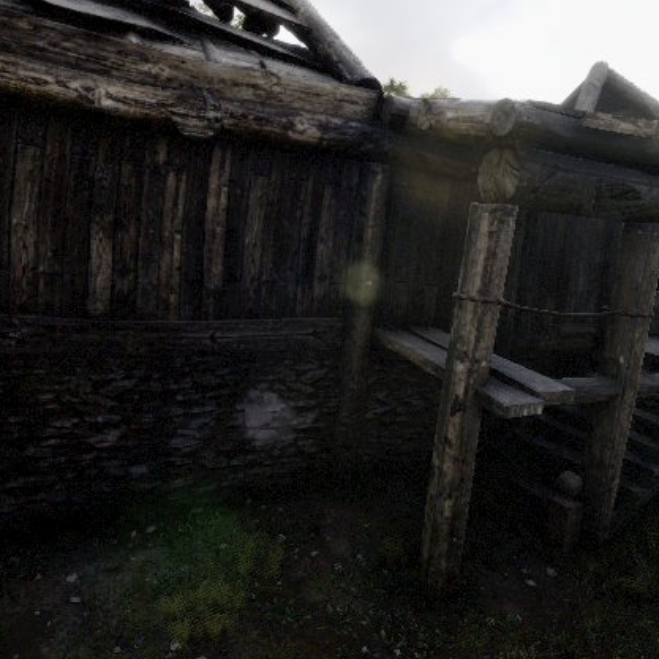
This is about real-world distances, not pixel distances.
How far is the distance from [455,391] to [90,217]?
4.19 metres

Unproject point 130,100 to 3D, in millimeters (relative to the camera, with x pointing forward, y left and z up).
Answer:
(5193, 2043, 2339)

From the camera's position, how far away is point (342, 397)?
22.9ft

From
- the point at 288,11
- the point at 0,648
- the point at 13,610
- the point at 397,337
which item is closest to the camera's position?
the point at 0,648

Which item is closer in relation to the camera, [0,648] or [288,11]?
[0,648]

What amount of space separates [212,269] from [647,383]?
5390 mm

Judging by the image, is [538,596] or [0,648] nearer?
[0,648]

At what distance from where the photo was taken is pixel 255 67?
20.3 feet

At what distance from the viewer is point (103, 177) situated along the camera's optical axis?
17.3 ft

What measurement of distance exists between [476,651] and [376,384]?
11.2 feet

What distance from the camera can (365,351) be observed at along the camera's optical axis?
6.93 m

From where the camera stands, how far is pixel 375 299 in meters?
6.88

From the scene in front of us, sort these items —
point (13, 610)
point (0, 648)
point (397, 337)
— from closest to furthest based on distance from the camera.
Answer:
point (0, 648)
point (13, 610)
point (397, 337)

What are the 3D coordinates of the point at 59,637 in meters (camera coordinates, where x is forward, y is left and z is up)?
(4.41, 2.42, -2.76)

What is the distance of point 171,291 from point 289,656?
387 cm

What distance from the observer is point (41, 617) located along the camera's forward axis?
4591 millimetres

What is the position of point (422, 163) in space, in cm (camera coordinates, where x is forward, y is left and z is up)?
(679, -123, 220)

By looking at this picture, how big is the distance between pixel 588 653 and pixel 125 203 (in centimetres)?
637

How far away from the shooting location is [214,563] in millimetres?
5298

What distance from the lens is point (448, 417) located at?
5081mm

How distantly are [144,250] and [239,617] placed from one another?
3908 millimetres

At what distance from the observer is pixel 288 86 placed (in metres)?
5.98
